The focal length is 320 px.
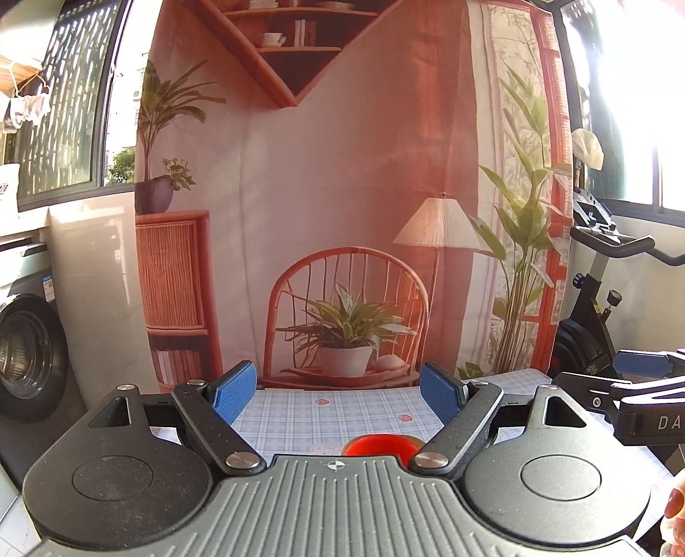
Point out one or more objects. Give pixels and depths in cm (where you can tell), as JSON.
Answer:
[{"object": "red bowl", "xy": [380, 444], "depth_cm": 45.3}, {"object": "exercise bike", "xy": [596, 312], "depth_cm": 80.6}, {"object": "washing machine", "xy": [26, 356]}, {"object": "printed backdrop", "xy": [343, 172], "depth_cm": 70.1}]

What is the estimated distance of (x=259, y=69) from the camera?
2.013 ft

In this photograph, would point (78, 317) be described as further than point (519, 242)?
Yes

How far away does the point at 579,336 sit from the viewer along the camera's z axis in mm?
872

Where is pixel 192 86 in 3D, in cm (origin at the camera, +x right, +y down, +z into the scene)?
(-34.6, -48.8, 60.3)

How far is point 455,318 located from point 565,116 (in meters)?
0.763

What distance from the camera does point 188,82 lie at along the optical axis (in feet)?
1.964

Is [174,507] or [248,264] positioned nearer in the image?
[174,507]

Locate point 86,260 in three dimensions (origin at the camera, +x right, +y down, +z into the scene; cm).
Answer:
(-102.0, -11.6, 101.1)

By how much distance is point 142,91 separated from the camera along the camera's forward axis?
0.585m

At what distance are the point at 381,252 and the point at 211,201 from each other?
0.420m

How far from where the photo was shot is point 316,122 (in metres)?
0.664

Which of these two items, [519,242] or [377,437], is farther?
[519,242]

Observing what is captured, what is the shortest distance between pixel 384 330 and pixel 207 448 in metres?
0.773

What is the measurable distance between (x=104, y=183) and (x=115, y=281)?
0.460m

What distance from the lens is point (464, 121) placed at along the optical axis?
69.5 cm

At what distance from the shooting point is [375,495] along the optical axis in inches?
1.96

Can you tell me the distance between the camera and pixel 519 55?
0.652 m
